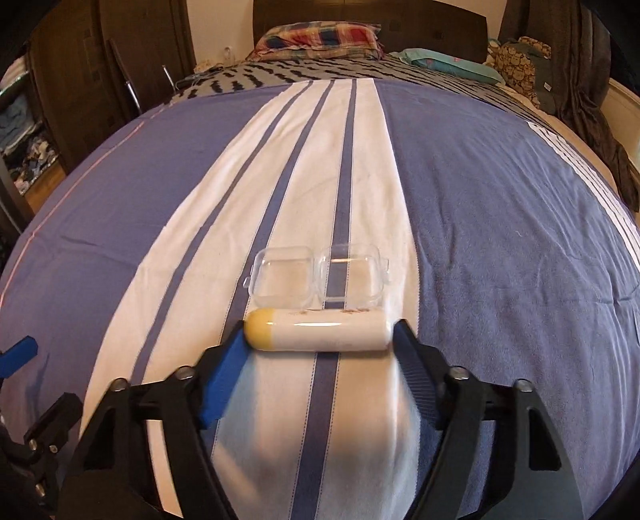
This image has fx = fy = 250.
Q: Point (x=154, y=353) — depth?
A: Seen from the camera, point (x=154, y=353) lies at a depth of 0.114 meters.
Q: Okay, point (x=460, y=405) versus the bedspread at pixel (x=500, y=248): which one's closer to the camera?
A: Between point (x=460, y=405) and the bedspread at pixel (x=500, y=248), the one closer to the camera is point (x=460, y=405).
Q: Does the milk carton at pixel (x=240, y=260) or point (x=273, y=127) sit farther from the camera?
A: I don't see the milk carton anywhere in the frame.
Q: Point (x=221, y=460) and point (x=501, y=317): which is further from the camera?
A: Looking at point (x=221, y=460) and point (x=501, y=317), the one further back is point (x=501, y=317).
